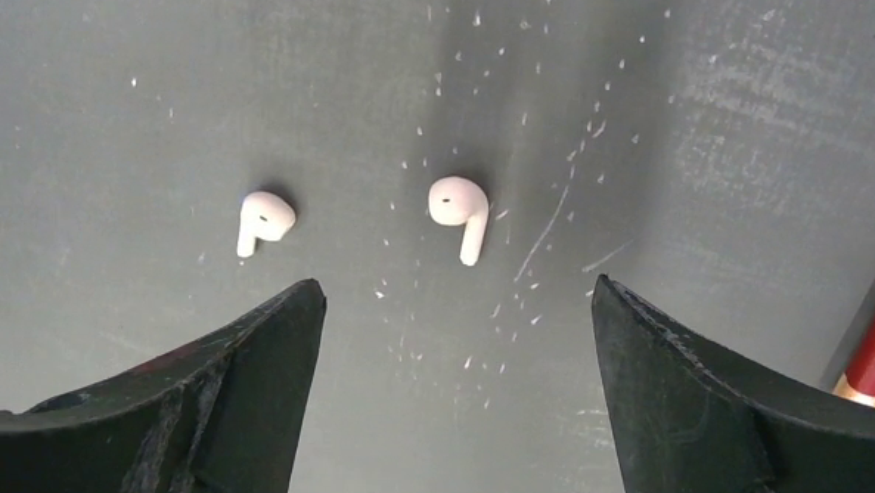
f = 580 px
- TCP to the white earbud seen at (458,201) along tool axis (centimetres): 4
